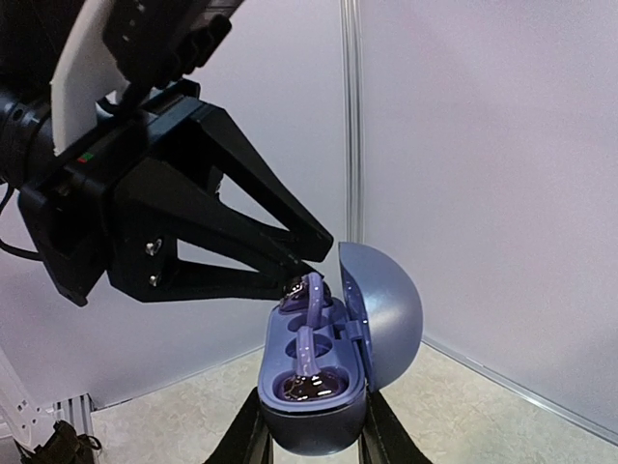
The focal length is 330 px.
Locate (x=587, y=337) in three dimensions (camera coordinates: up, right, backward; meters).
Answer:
(-0.184, 0.477, -0.407)

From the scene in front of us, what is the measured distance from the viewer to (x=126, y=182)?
90mm

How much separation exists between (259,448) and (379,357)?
4.0cm

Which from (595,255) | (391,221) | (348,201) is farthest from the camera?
(348,201)

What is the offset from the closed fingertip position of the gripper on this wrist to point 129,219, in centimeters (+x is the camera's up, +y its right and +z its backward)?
(5.6, -5.8, 0.0)

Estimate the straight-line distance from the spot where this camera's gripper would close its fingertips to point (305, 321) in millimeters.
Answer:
26

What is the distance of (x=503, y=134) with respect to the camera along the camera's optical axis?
0.480 meters

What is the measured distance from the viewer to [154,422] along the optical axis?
19.40 inches

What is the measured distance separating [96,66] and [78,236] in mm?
56

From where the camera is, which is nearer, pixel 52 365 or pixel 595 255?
pixel 595 255

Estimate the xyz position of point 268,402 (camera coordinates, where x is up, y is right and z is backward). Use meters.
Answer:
(-0.039, -0.009, -0.067)

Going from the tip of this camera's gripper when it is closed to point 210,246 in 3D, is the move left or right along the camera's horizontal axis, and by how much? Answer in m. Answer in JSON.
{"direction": "left", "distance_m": 0.034}

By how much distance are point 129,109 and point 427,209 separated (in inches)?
24.87

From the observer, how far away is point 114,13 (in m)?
0.060

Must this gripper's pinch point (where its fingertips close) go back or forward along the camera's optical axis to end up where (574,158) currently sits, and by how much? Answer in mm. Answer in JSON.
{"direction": "forward", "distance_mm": 294}

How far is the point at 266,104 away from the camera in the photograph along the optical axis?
0.626 m

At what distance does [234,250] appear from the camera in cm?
10.8

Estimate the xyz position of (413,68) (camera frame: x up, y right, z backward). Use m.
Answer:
(0.328, 0.208, -0.588)

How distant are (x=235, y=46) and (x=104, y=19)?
22.63 inches

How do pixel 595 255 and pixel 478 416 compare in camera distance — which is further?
pixel 478 416

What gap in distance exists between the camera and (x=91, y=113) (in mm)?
92

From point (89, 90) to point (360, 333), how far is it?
11.0 cm

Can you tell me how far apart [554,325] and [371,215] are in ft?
1.611

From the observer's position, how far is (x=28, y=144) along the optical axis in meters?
0.096

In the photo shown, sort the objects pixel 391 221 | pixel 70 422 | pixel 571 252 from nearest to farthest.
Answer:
pixel 571 252 → pixel 70 422 → pixel 391 221

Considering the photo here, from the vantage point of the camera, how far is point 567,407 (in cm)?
43.9
